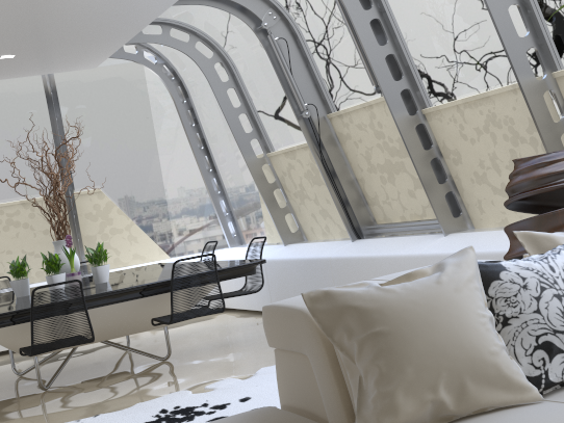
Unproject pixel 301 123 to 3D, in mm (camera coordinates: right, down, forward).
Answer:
(179, -811, 8459)

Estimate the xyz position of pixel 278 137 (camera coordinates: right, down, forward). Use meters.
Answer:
(-0.03, -0.77, 9.69)

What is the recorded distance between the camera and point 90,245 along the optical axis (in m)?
11.5

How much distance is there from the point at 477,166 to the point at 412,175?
0.90 meters

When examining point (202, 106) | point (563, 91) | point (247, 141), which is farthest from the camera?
point (202, 106)

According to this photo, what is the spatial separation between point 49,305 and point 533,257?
169 inches

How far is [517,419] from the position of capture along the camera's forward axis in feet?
8.57

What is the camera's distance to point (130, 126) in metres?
11.3

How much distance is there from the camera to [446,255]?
22.2ft

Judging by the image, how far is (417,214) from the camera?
7.90 m

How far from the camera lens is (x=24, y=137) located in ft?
36.2

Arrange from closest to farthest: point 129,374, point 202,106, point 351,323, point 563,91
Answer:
point 351,323, point 563,91, point 129,374, point 202,106

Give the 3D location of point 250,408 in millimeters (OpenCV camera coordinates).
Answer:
(-185, 1187, 5639)

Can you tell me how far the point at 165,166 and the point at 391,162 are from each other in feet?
14.2

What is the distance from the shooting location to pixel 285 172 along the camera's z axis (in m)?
9.75

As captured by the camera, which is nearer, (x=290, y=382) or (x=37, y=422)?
(x=290, y=382)

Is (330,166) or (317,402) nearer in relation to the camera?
(317,402)

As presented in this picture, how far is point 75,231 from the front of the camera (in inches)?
439

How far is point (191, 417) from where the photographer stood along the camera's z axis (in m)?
5.72

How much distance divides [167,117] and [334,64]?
3.74m

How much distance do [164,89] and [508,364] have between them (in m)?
8.92

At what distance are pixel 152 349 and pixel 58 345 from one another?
2503 mm

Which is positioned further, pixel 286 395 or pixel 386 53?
pixel 386 53
